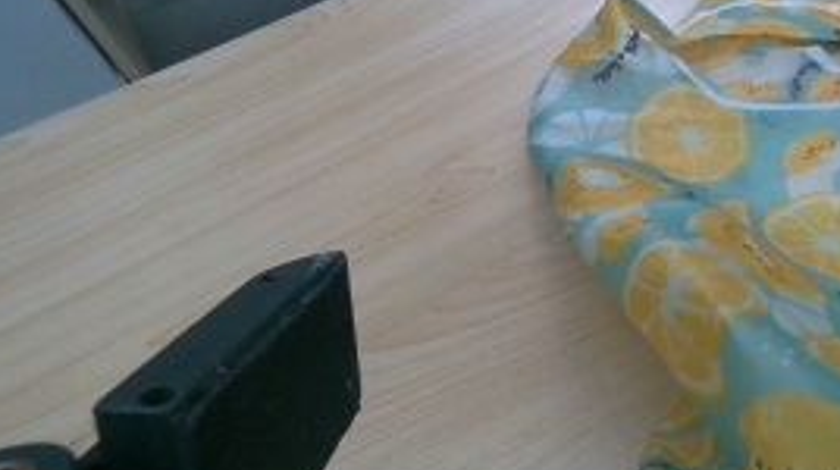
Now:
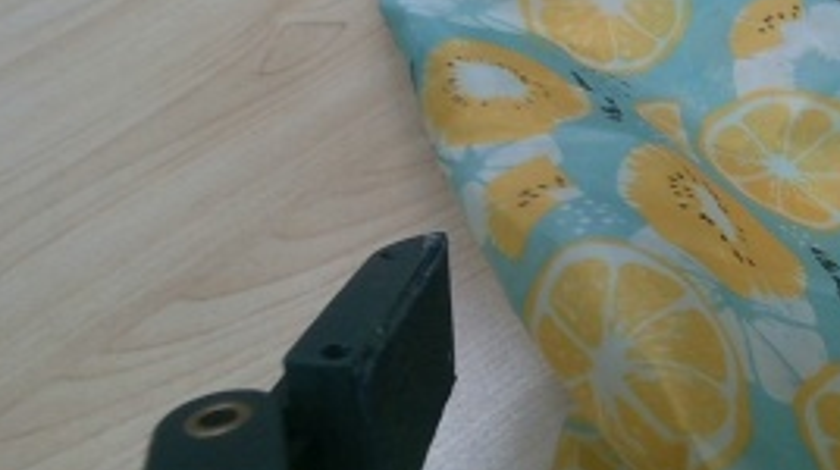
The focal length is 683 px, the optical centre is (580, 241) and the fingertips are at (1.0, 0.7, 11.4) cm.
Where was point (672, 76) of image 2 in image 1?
[739, 186]
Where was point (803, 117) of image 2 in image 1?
out of view
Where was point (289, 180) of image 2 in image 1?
[447, 271]
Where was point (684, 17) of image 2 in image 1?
[747, 149]
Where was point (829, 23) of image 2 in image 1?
out of view
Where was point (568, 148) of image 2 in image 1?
[654, 209]
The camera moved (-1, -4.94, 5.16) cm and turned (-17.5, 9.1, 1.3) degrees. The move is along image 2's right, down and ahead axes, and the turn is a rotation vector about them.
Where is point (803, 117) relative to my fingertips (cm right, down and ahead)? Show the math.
Match in image 1: out of view, so can't triangulate
Depth ~ 19.8 cm
Right of the camera = (x - centre x) * depth / focal length = (803 - 580) * 19.8 / 683 = 6.5 cm
Down from the camera = (y - centre y) * depth / focal length = (117 - 241) * 19.8 / 683 = -3.6 cm
From the fingertips = (right, down, depth) - fingertips = (6.5, -3.6, 19.8) - (1.0, 0.7, 11.4) = (5.5, -4.3, 8.4) cm
If I closed now, would that point be between the fingertips? no
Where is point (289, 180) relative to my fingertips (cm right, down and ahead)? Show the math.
Match in image 1: (447, 271)
Lens distortion: small
Corrected for the turn = (447, 271) rotated by (17.5, -9.1, -1.3) degrees = (320, 59)
Shift in y = 59 - 180 = -121 px
Pixels from centre = 59 - 241 = -182 px
Depth = (focal length * move down - pixels from centre * move ahead) / shift = (683 * (-4.94) - (-182) * 5.16) / (-121) = (-3374.02 - (-939.12)) / (-121) = -2434.9 / (-121) = 20.1 cm
Right of the camera = (x - centre x) * depth / focal length = (289 - 580) * 20.1 / 683 = -8.6 cm
Down from the camera = (y - centre y) * depth / focal length = (180 - 241) * 20.1 / 683 = -1.8 cm
From the fingertips = (right, down, depth) - fingertips = (-8.6, -1.8, 20.1) - (1.0, 0.7, 11.4) = (-9.6, -2.5, 8.7) cm
If I closed now, would that point be between the fingertips? no
